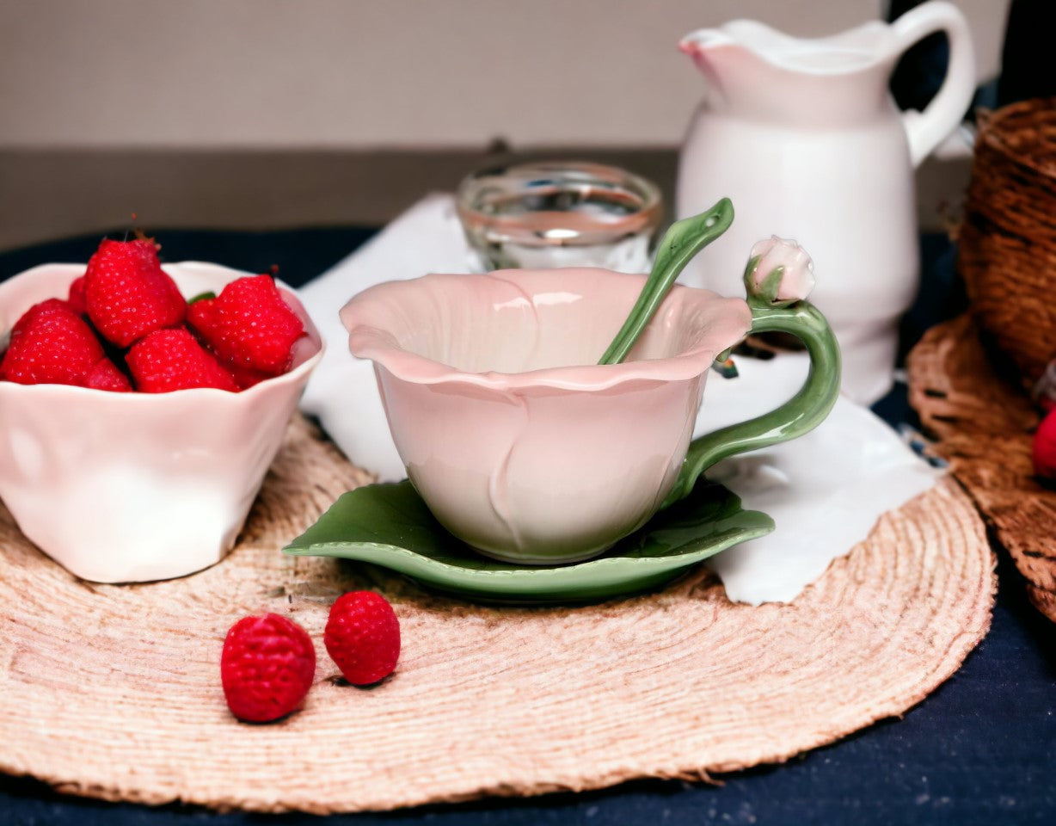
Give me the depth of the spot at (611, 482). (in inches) 22.5 inches
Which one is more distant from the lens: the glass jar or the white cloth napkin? The glass jar
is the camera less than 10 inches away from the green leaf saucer No
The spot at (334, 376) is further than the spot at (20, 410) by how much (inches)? 5.2 inches
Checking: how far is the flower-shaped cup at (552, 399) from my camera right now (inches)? 21.6 inches
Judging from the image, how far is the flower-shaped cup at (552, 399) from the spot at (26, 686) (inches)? 6.7 inches
